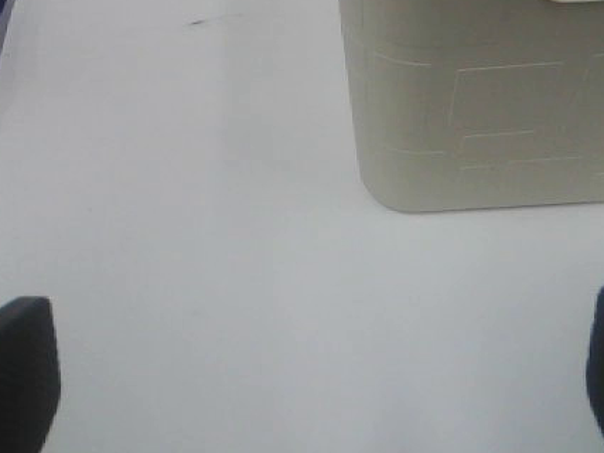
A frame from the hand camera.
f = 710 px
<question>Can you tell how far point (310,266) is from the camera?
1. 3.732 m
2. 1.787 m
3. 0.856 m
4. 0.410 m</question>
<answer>4. 0.410 m</answer>
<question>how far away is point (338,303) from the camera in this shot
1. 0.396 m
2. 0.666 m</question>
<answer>1. 0.396 m</answer>
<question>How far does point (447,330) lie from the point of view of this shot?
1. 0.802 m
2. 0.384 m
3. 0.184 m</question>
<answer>2. 0.384 m</answer>
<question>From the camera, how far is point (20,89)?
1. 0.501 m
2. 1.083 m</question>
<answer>1. 0.501 m</answer>
